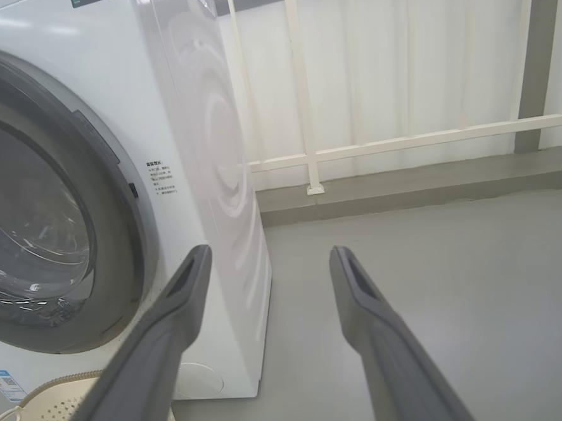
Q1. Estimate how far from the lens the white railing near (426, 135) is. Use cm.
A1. 130.0 cm, roughly.

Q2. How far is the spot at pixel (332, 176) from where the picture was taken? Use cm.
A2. 145.6 cm or so.

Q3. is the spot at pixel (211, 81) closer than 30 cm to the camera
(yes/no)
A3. no

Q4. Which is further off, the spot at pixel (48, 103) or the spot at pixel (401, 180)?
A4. Farther: the spot at pixel (401, 180)

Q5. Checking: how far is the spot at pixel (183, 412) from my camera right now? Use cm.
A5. The camera is 58.4 cm from the spot at pixel (183, 412).

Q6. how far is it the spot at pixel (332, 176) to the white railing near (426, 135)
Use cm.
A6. That's roughly 40.7 cm.

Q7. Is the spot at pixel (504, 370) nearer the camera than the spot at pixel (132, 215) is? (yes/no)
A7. no

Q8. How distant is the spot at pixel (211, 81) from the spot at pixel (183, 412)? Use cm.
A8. 63.5 cm

